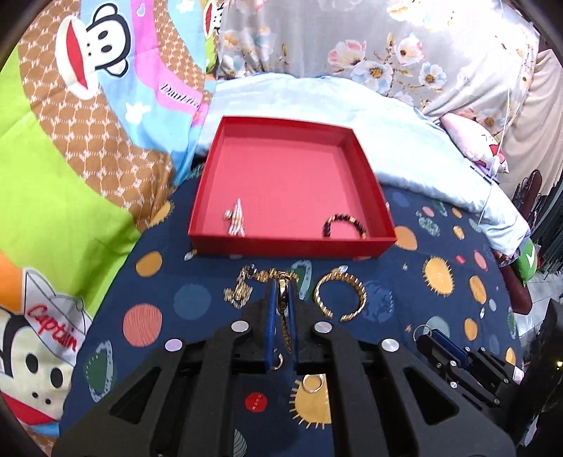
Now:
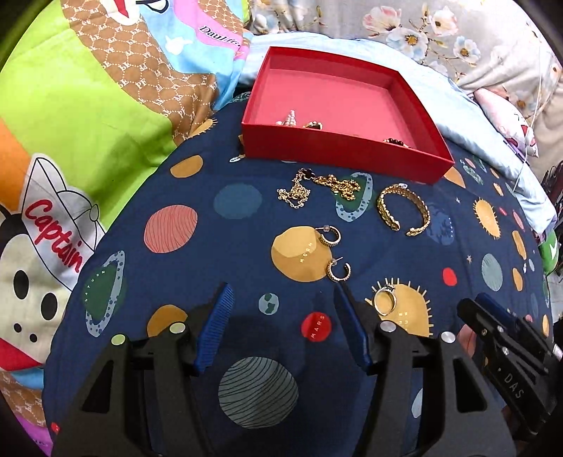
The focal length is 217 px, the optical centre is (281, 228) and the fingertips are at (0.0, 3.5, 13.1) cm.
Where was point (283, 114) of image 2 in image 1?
[232, 202]
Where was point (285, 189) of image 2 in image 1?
[230, 288]
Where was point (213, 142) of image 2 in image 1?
[169, 235]
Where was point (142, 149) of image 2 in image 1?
[109, 246]
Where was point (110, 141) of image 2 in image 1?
[81, 246]
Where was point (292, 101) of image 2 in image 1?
[243, 180]
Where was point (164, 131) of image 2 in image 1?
[127, 225]
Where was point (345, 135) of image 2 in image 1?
[283, 239]
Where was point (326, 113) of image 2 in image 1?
[275, 191]
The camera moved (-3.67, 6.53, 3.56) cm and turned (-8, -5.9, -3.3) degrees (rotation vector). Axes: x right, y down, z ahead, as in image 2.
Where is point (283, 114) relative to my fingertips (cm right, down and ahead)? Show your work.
In image 1: (232, 202)
Lens distortion: too large to triangulate
Estimated depth ~ 25.4 cm
Right of the camera ~ 0.2 cm
Down from the camera ~ -14.7 cm
From the fingertips = (right, down, depth) - fingertips = (0.2, -14.7, 25.4) - (0.0, 3.5, 13.1) = (0.2, -18.2, 12.3) cm
Would closing now pinch that exact spot? no
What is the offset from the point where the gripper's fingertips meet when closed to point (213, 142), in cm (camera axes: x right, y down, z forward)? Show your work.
In image 1: (169, 235)
Lens distortion: too large to triangulate
Estimated depth ~ 23.1 cm
Right of the camera ~ -8.0 cm
Down from the camera ~ -10.1 cm
From the fingertips = (right, down, depth) - fingertips = (-8.0, -10.1, 23.1) - (0.0, 3.5, 13.1) = (-8.0, -13.6, 10.0) cm
Would closing now pinch that exact spot? no
